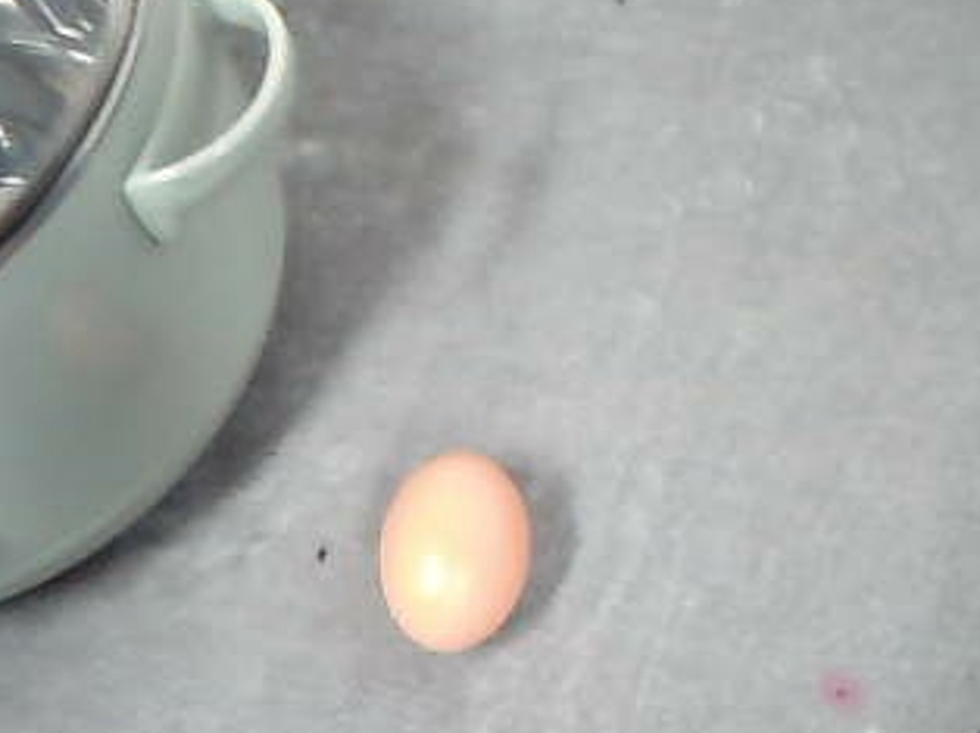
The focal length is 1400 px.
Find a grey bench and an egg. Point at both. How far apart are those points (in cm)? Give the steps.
Grey bench: at (887, 229), depth ≈ 43.8 cm
Egg: at (454, 550), depth ≈ 38.4 cm
Offset in the image plane ≈ 16.8 cm
Depth offset = 43.8 - 38.4 = 5.4 cm
Straight-line distance = √(offset in the image plane² + depth offset²) = √(16.8² + 5.4²) = 17.6 cm
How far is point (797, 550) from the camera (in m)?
0.398
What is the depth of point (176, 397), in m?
0.410
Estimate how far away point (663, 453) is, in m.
0.422
